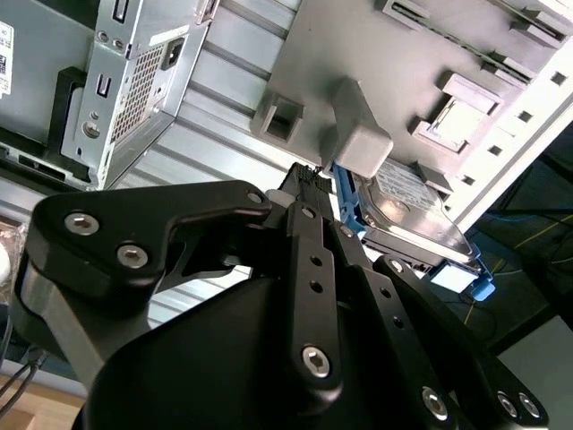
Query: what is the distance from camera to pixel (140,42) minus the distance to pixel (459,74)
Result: -136mm
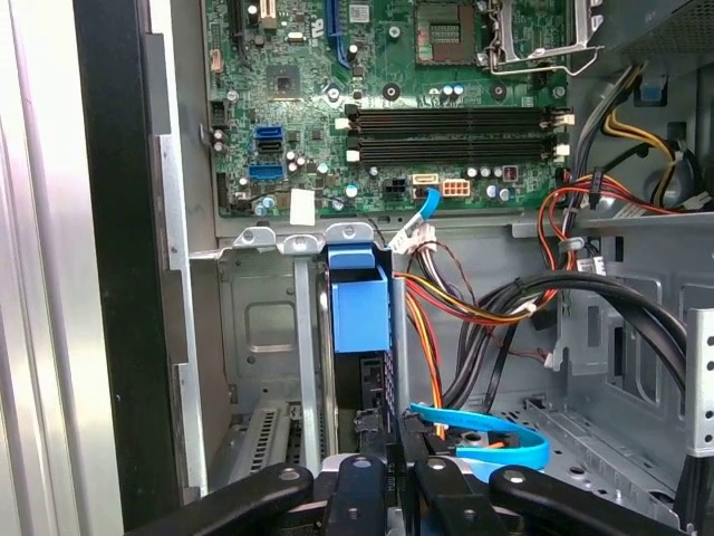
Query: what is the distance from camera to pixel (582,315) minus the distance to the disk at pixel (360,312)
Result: 114mm
